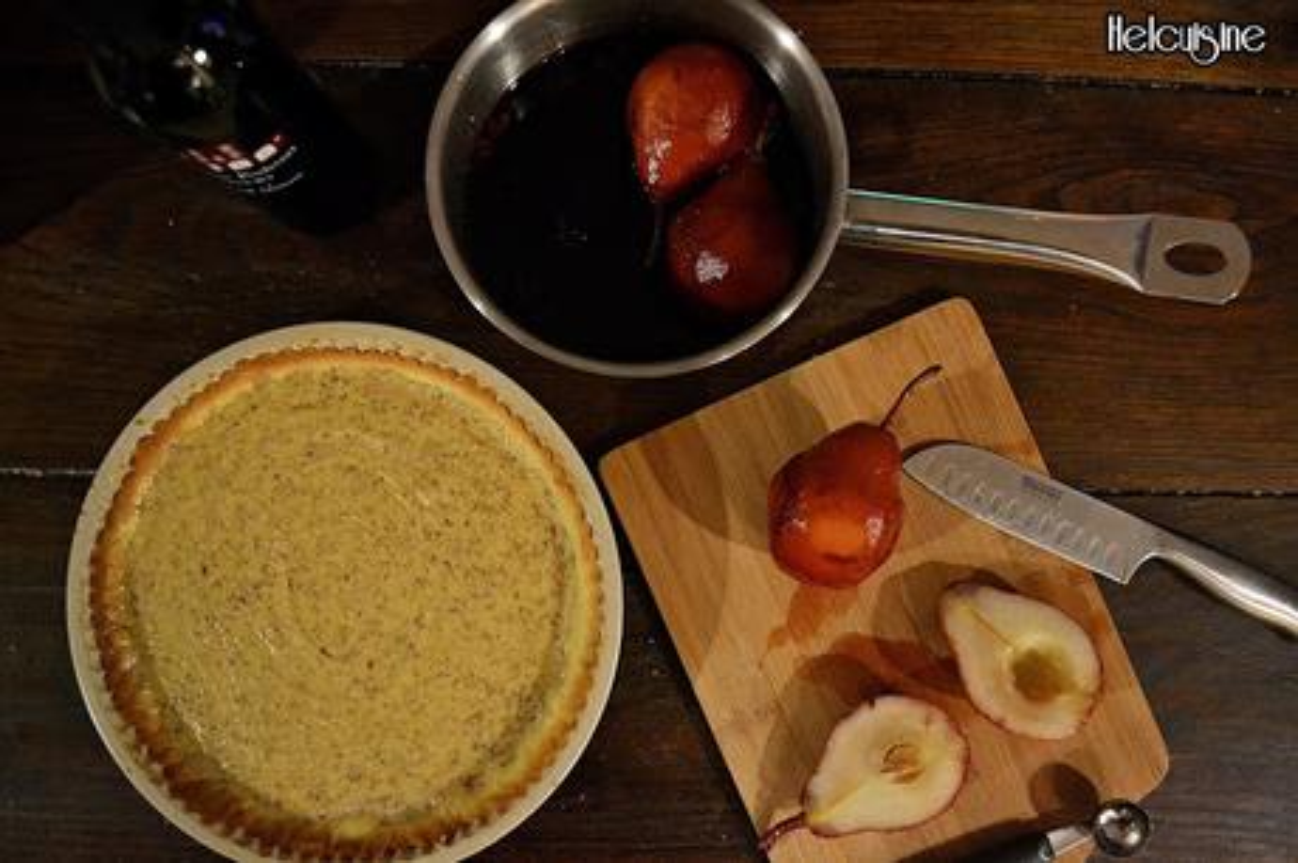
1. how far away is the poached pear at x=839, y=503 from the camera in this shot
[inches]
37.7
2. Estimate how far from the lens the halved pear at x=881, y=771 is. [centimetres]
97.9
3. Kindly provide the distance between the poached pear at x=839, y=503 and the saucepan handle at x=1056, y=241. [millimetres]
168
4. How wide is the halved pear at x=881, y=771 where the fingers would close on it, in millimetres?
58
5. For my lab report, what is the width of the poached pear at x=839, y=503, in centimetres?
6.1
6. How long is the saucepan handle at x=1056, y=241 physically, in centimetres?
19.1
